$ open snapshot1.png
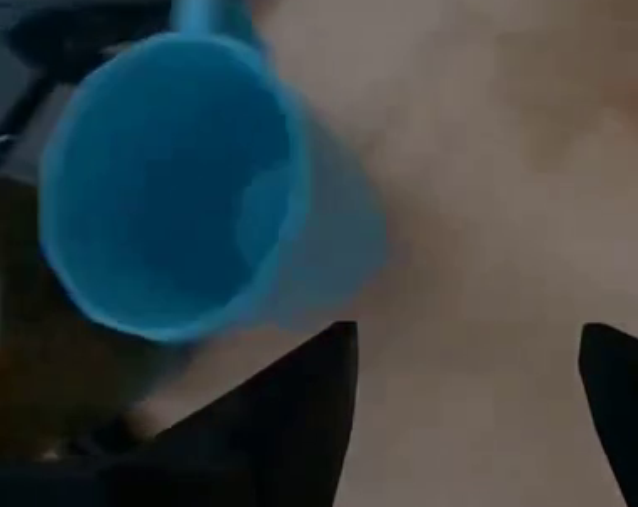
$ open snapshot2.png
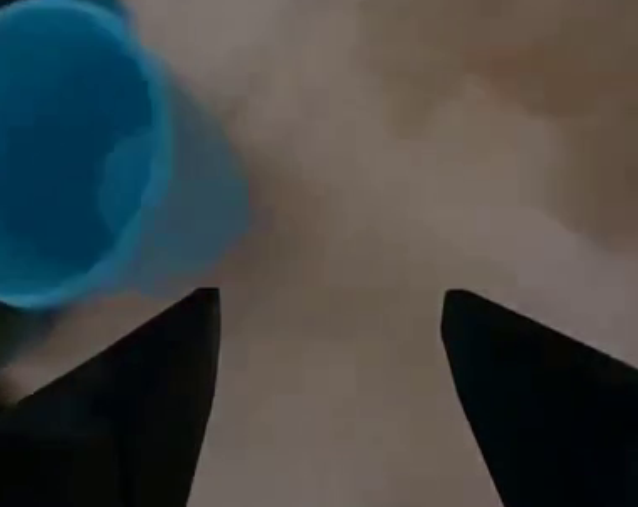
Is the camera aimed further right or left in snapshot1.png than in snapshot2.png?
left
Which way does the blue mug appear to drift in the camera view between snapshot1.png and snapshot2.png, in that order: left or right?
left
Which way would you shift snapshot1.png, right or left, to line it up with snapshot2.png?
left
